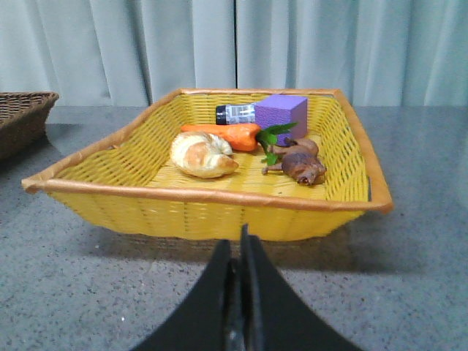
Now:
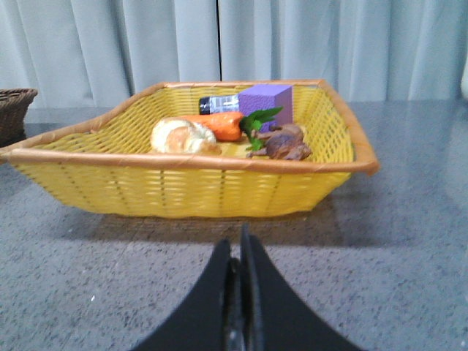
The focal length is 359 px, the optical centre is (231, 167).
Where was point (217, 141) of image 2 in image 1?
[233, 151]
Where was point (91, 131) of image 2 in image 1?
[114, 147]
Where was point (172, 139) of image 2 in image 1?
[191, 155]
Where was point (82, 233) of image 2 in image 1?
[109, 250]
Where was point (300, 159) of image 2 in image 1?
[315, 179]
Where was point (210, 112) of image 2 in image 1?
[227, 122]
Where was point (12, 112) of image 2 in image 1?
[36, 117]
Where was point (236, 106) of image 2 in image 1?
[252, 115]
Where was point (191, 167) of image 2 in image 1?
[214, 201]
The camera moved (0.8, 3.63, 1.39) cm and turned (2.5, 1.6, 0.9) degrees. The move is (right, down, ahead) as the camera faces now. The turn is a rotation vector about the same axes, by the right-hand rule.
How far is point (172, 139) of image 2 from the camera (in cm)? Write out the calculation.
In image 1: (191, 155)
Lens distortion: small
Corrected for the turn = (191, 155) rotated by (-2.5, -1.6, -0.9) degrees = (181, 171)
Disparity in y = 171 − 139 = 32 px
Pixels from centre = 171 − 167 = 4 px
Depth = (focal length × move down − pixels from centre × move ahead) / disparity = (359 × 3.63 − 4 × 1.39) / 32 = (1303.17 − 5.56) / 32 = 1297.61 / 32 = 40.6 cm
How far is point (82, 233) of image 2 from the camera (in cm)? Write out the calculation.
In image 1: (109, 250)
Lens distortion: small
Corrected for the turn = (109, 250) rotated by (-2.5, -1.6, -0.9) degrees = (98, 270)
Disparity in y = 270 − 233 = 37 px
Pixels from centre = 270 − 167 = 103 px
Depth = (focal length × move down − pixels from centre × move ahead) / disparity = (359 × 3.63 − 103 × 1.39) / 37 = (1303.17 − 143.17) / 37 = 1160 / 37 = 31.4 cm
